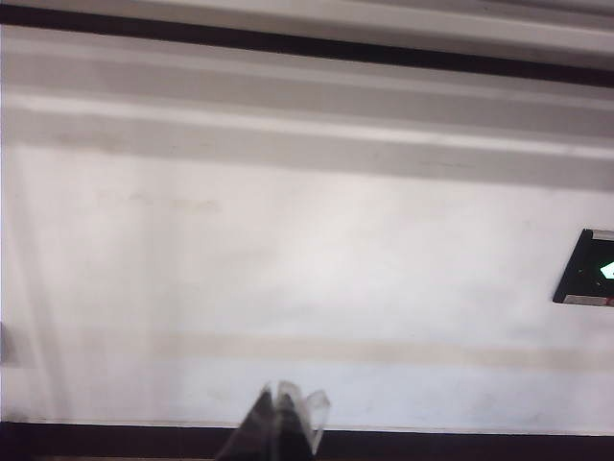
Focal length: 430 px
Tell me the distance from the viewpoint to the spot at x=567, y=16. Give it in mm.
I'd say 331 mm.

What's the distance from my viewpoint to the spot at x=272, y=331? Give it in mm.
Its depth is about 477 mm.

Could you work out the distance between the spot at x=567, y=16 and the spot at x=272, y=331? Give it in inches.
I'd say 15.4 in.

